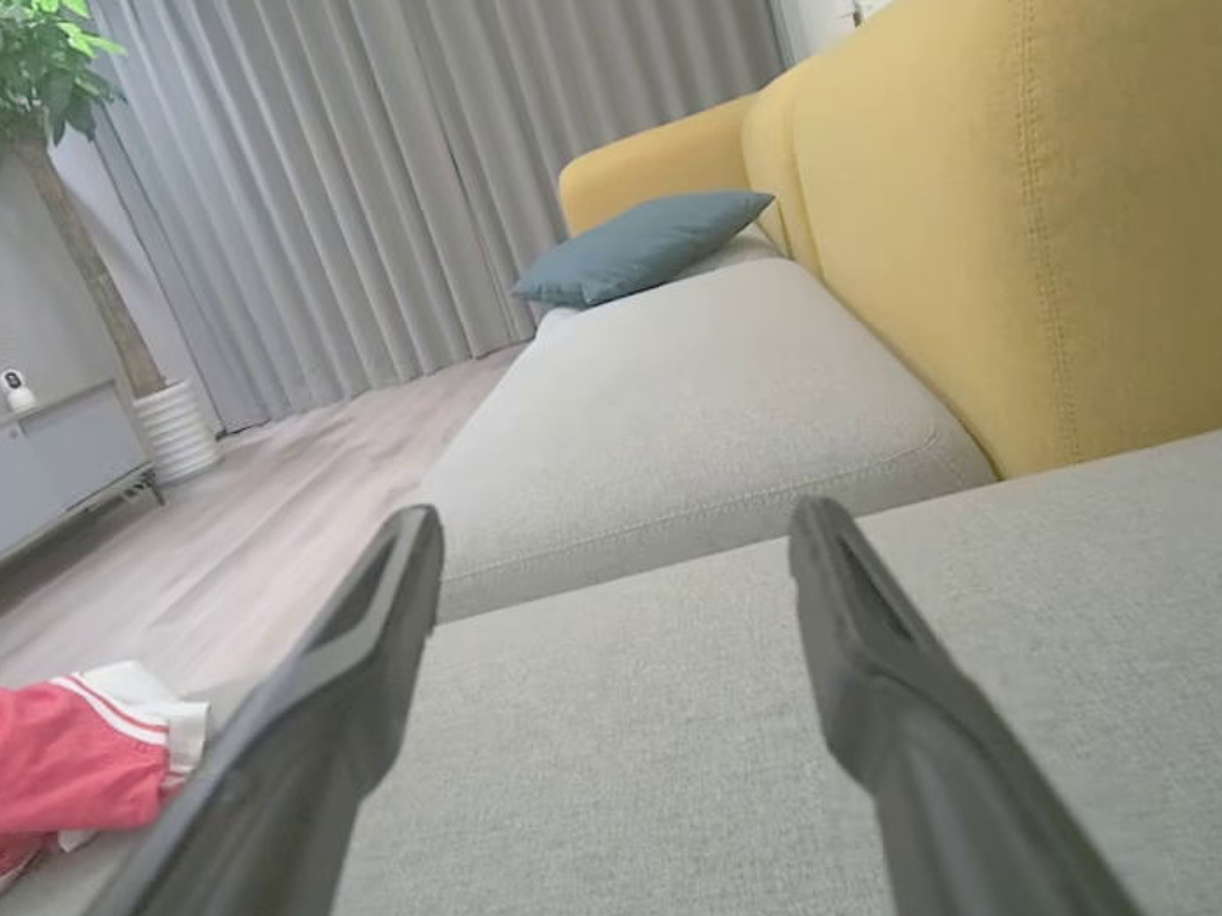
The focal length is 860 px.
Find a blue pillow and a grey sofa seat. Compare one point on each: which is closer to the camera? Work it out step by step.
Blue pillow: pixel (668, 231), depth ≈ 177.0 cm
Grey sofa seat: pixel (700, 402), depth ≈ 82.2 cm
Depths: 82.2 < 177.0
Closer: grey sofa seat
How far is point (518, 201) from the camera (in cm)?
375.1
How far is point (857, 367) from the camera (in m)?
0.830
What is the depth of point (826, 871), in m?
0.260
